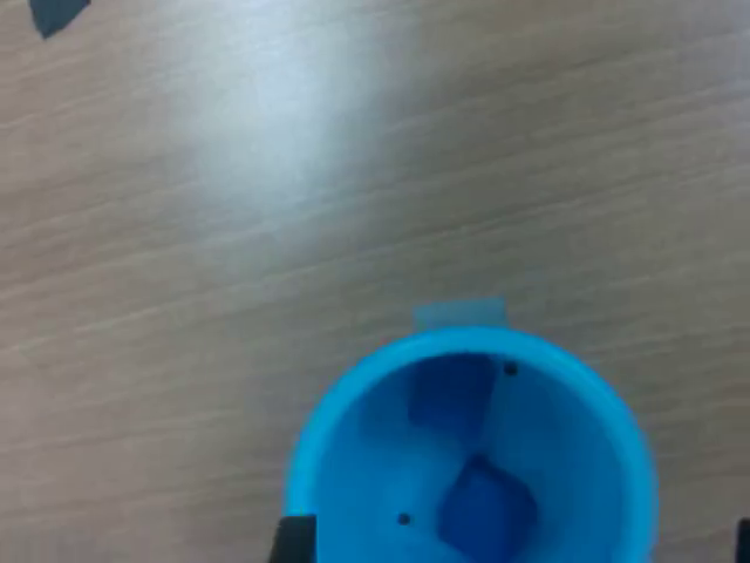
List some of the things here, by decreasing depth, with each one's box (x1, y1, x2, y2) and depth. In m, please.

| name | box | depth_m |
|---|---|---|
| blue tape piece | [414, 298, 507, 331] | 0.267 |
| blue plastic bowl | [286, 326, 657, 563] | 0.265 |
| dark blue block | [438, 456, 538, 563] | 0.259 |

